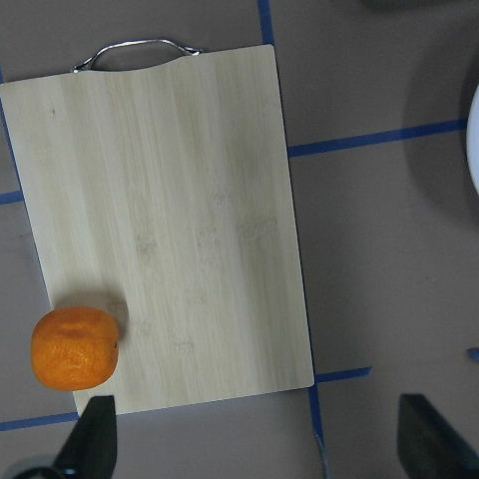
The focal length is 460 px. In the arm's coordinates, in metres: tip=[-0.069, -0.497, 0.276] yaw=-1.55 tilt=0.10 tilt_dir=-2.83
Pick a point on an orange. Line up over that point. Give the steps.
Orange: pixel (73, 344)
Spot straight below the gripper: (223, 241)
Error right in the picture ~ -0.130 m
Error up in the picture ~ -0.071 m
Picture right, in the arm's axes = (cos(yaw), sin(yaw)) = (cos(-1.55), sin(-1.55)) = (0.021, -1.000)
Picture up, in the arm's axes = (-sin(yaw), cos(yaw)) = (1.000, 0.021)
Move = error right * picture right + error up * picture up = -0.130 * (0.021, -1.000) + (-0.071) * (1.000, 0.021) = (-0.074, 0.129) m
New position = tip + move = (-0.069, -0.497) + (-0.074, 0.129) = (-0.143, -0.368) m
Length of the move = sqrt((-0.074)**2 + 0.129**2) = 0.149 m
Lined up before the move (within 0.02 m)? 0.149 >= 0.02, so no
